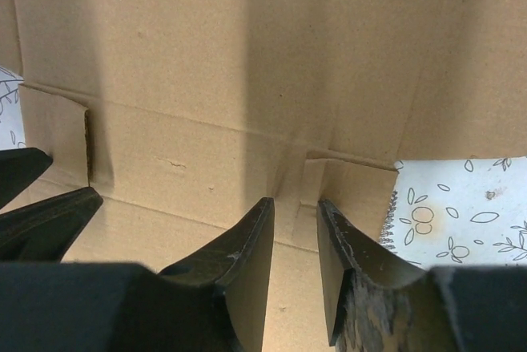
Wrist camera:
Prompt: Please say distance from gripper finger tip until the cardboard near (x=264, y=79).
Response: approx. 5.4 cm

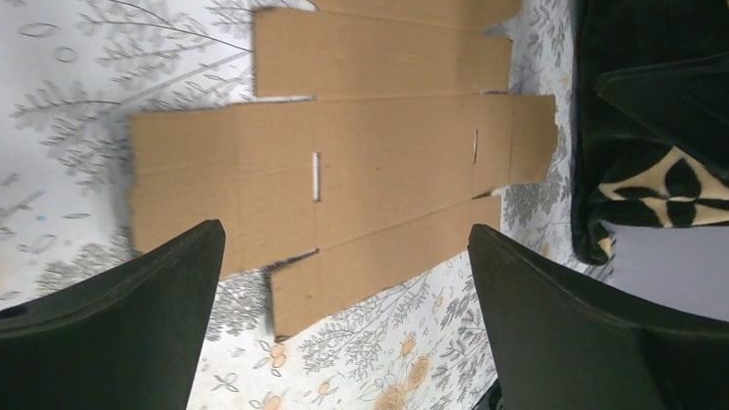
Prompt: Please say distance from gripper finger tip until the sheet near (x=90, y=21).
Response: approx. 12.8 cm

